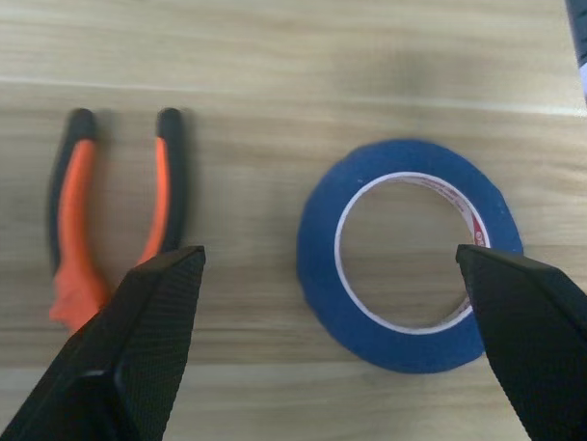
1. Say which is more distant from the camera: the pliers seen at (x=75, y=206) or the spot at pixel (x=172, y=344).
pliers seen at (x=75, y=206)
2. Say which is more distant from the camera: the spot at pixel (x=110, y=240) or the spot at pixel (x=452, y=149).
spot at pixel (x=452, y=149)
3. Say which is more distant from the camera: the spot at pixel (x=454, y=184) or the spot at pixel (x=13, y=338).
spot at pixel (x=454, y=184)
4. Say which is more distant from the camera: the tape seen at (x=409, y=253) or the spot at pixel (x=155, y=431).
tape seen at (x=409, y=253)
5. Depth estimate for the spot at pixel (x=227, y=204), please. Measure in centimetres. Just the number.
15.6
